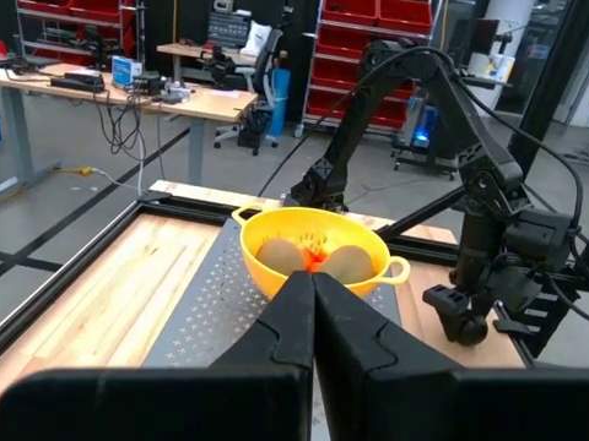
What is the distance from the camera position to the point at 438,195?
3612 mm

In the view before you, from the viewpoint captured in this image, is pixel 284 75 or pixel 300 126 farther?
pixel 300 126

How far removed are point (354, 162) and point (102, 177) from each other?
2379mm

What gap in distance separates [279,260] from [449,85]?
0.377 m

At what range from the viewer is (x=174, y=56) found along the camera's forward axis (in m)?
4.399

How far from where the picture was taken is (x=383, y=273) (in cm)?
36.7

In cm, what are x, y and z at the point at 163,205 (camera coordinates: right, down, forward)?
(-29.2, -3.4, 87.3)

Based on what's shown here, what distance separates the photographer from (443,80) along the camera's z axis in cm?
57.8

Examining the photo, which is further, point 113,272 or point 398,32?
point 398,32

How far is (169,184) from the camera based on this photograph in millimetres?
997

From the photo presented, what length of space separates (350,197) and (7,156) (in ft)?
9.047

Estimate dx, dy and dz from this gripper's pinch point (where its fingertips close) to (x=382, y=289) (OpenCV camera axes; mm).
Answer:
(97, 61, 359)

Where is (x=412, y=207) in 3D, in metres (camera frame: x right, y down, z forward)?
(0.954, -0.105, 3.269)

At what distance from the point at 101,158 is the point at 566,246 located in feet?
11.273

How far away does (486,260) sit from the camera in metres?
0.584

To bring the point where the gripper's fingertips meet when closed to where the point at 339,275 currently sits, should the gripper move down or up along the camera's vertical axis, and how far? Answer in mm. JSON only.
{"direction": "down", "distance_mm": 33}

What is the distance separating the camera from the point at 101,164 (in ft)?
10.409

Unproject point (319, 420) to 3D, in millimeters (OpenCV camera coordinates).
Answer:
(19, 153, 302)

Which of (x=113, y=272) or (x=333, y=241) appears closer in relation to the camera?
(x=333, y=241)

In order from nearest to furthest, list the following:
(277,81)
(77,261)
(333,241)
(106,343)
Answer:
(333,241), (106,343), (77,261), (277,81)

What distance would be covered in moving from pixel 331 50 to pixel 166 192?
3988 millimetres

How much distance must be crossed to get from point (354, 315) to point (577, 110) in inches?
264.17

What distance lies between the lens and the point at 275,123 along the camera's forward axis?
4069 mm

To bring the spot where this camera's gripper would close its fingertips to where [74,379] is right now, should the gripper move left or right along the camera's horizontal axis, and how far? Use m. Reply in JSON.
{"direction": "left", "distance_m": 0.025}

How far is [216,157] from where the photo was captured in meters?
3.608

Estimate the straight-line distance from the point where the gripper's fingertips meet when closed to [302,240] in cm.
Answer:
35.5

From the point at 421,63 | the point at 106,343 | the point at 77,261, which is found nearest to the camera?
the point at 106,343
